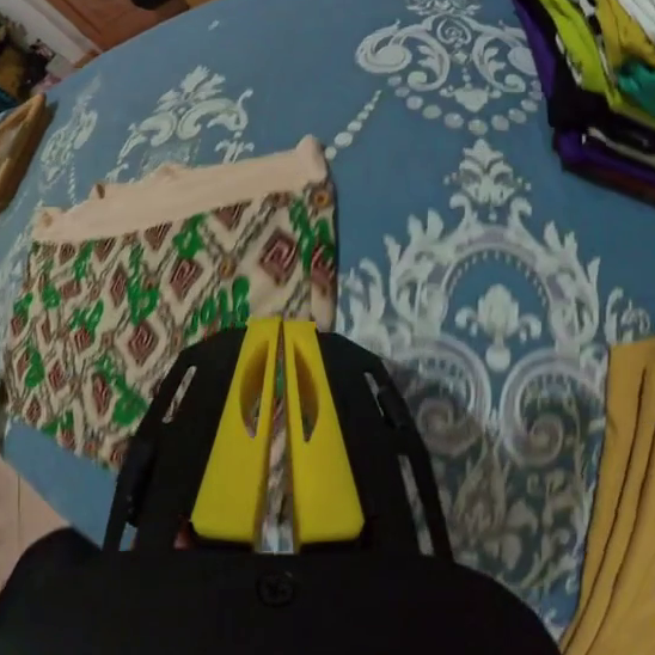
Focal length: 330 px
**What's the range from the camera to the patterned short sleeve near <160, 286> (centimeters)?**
It's about 43.2 cm away.

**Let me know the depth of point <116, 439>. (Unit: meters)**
0.397 m, roughly.

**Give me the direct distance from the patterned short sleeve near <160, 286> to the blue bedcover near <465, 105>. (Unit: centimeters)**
Approximately 49.0 cm.

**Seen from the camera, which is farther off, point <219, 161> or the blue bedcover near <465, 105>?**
Farther: point <219, 161>

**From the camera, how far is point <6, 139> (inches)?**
Maybe 29.7 in.

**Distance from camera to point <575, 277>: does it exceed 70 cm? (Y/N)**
N

